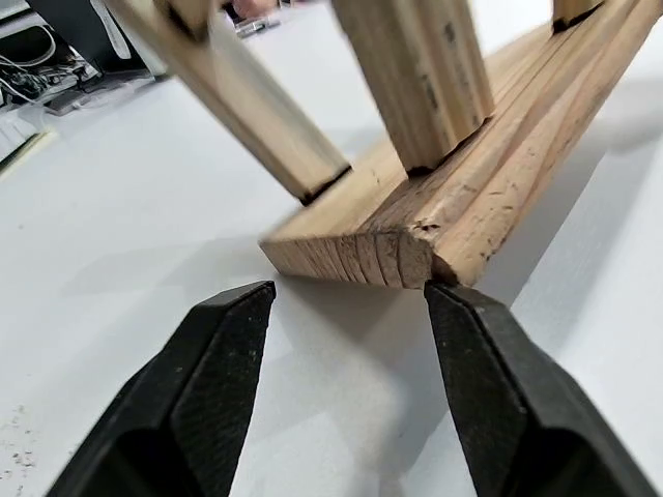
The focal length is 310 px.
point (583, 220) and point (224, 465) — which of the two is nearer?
point (224, 465)

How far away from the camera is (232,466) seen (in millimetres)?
71

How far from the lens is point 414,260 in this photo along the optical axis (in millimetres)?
90

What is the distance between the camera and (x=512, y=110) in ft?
0.40

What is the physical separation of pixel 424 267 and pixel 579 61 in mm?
117

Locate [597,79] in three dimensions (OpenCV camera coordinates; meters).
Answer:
(0.105, -0.077, 0.126)

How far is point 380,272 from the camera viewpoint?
10.8 centimetres

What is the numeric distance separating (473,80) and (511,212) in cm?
5.9

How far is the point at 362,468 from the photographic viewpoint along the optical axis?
0.402 feet

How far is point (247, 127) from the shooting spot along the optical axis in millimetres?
169

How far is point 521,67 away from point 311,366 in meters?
0.19

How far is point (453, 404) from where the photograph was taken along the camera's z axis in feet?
0.25

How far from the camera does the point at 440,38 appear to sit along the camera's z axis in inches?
4.09

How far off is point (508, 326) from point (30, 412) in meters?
0.25

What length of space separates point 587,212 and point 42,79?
47.83 inches

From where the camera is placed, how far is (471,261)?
0.278 ft

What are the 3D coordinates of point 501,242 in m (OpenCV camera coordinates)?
(0.047, -0.007, 0.091)

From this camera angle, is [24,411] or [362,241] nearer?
[362,241]

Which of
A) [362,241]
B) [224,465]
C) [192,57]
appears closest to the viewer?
[224,465]

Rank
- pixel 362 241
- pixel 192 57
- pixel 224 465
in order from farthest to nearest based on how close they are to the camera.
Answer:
pixel 192 57
pixel 362 241
pixel 224 465

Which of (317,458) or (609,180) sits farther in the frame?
(609,180)

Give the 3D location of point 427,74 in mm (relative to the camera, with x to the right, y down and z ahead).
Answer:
(29, -65, 105)
